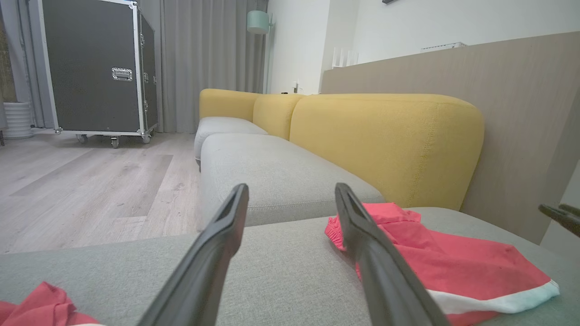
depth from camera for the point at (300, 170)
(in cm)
The depth is 78.0 centimeters.
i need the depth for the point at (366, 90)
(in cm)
About 136.3 centimeters.
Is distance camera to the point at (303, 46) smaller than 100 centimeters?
no
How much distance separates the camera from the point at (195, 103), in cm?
Its depth is about 319.3 centimeters.
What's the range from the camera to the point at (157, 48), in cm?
Roughly 283.8 centimeters from the viewpoint.
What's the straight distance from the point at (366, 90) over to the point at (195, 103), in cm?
~264.2 centimeters
